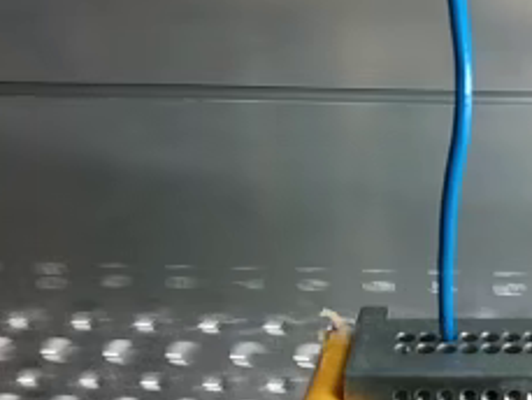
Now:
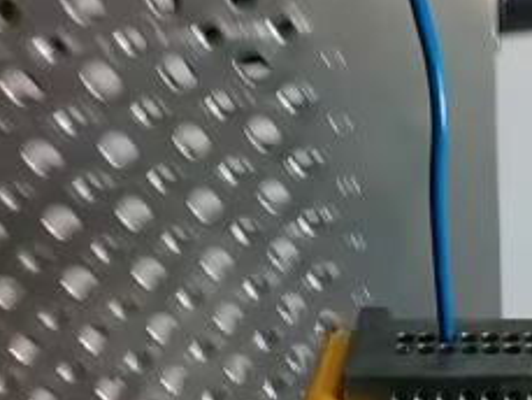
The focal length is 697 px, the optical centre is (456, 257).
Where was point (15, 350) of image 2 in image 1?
out of view
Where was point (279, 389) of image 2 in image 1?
out of view
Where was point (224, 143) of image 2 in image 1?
out of view
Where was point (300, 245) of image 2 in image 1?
out of view
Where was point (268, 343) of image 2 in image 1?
out of view
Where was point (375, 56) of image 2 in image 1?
out of view
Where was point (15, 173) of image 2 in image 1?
out of view
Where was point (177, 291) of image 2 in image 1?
out of view
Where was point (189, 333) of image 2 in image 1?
out of view
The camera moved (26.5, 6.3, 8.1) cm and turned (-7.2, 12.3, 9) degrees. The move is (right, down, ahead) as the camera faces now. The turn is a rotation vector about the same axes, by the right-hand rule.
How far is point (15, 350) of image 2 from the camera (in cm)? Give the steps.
In image 1: out of view, so can't triangulate
Depth ≈ 21.6 cm
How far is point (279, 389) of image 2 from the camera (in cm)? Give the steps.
In image 1: out of view, so can't triangulate
Depth ≈ 24.1 cm
